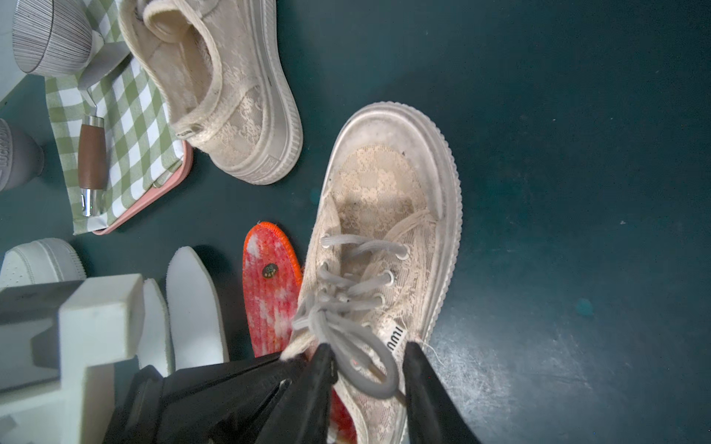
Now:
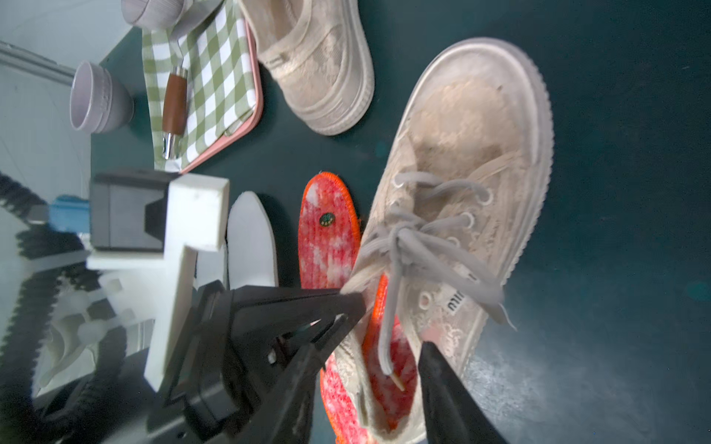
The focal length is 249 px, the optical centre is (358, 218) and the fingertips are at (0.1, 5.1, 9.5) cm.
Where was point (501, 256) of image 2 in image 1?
[423, 304]
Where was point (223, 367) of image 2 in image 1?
out of view
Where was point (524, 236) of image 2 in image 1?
[443, 281]
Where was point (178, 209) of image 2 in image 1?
[73, 333]
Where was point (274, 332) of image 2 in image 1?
[208, 424]
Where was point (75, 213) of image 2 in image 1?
out of view
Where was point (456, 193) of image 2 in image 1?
[376, 253]
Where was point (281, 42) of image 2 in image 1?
[191, 113]
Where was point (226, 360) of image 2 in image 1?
out of view
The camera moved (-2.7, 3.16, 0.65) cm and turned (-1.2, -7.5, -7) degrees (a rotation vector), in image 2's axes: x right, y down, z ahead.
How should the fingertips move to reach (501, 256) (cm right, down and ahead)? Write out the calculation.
Match in image 1: (423, 304)
Lens distortion: small
Without the rotation = (423, 304) rotated by (1.2, 7.5, 7) degrees = (447, 311)
Shift in y = 311 − 256 = 55 px
Pixels from centre = 311 − 218 = 93 px
Depth = (focal length × move down − pixels from centre × move ahead) / shift = (249 × 3.16 − 93 × 0.65) / 55 = (786.84 − 60.45) / 55 = 726.39 / 55 = 13.2 cm
Right of the camera = (x − centre x) × depth / focal length = (501 − 358) × 13.2 / 249 = 7.6 cm
Down from the camera = (y − centre y) × depth / focal length = (256 − 218) × 13.2 / 249 = 2.0 cm
From the fingertips = (right, down, depth) − fingertips = (7.6, 2.0, 13.2) − (0.1, 5.1, 9.5) = (7.5, -3.1, 3.7) cm
Would closing now pinch that exact spot? no
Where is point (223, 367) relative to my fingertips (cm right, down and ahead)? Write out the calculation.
Match in image 1: out of view, so can't triangulate
Depth ≈ 11.6 cm
Right of the camera ≈ -6.3 cm
Down from the camera ≈ 6.5 cm
From the fingertips = (right, down, depth) − fingertips = (-6.3, 6.5, 11.6) − (0.1, 5.1, 9.5) = (-6.4, 1.4, 2.1) cm
Would closing now pinch that exact spot? no
